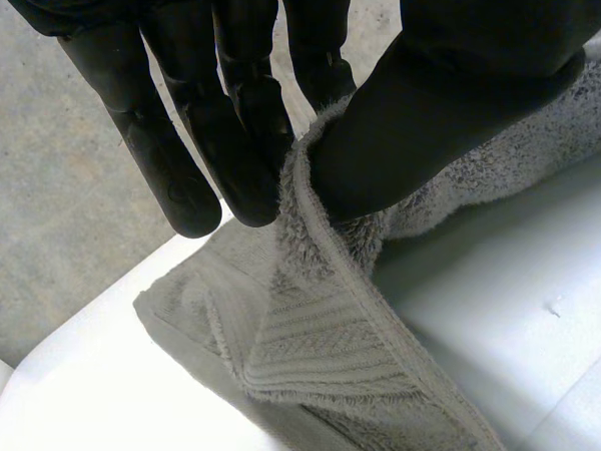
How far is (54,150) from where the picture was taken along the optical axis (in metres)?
0.522

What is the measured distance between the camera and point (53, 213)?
1.762 feet

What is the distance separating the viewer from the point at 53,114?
20.23 inches

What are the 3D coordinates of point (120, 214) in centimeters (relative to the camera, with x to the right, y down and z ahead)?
(-26.1, -1.5, 57.0)

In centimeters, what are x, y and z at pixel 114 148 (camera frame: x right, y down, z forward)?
(-26.0, -10.7, 54.9)

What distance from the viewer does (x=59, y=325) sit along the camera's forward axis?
56.5 cm

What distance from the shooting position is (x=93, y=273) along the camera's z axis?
571mm

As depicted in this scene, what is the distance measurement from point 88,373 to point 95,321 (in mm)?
119

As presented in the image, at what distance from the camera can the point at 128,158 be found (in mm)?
559

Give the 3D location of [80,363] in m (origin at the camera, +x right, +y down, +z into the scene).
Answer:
(-0.243, 0.153, 0.430)

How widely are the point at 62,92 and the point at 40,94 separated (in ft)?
0.083

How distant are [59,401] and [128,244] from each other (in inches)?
9.65

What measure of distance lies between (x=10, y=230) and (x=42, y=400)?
0.797 ft

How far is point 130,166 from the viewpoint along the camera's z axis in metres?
0.561

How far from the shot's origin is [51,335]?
55.3 cm

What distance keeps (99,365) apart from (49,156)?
0.962 feet

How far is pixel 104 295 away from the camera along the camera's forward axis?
56.9cm

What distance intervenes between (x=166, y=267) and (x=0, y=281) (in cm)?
23.1
